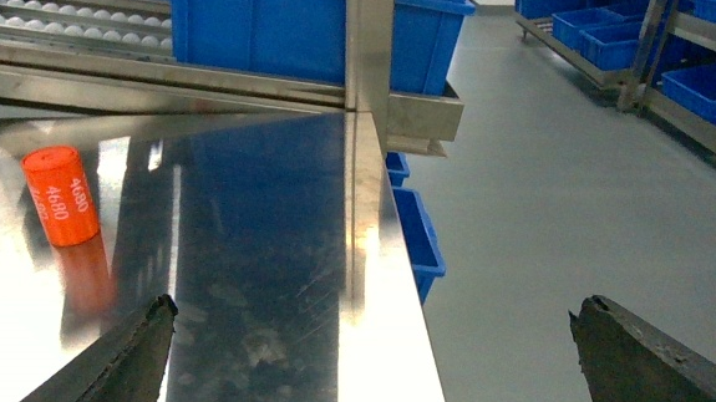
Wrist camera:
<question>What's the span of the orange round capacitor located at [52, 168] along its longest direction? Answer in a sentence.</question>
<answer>In the real world, the longest dimension of the orange round capacitor located at [52, 168] is about 90 millimetres.</answer>
